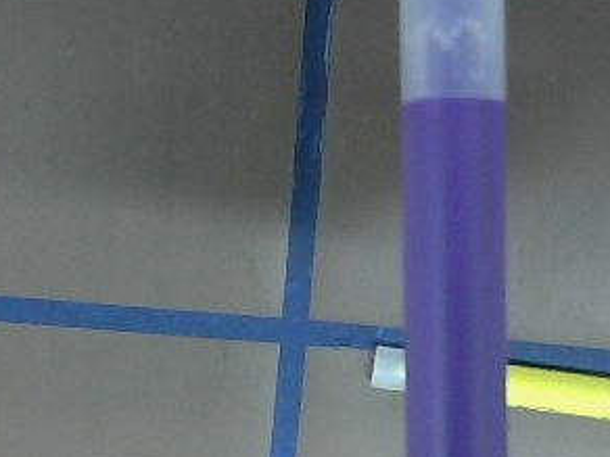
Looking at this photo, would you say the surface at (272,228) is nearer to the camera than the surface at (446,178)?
no
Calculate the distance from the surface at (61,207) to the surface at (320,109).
10.4 centimetres
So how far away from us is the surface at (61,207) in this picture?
37.1 centimetres
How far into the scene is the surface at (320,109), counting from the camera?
35.9 centimetres
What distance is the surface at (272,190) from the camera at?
36.5 centimetres
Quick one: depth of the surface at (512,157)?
35.7 centimetres
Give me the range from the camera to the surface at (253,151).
36.3 centimetres
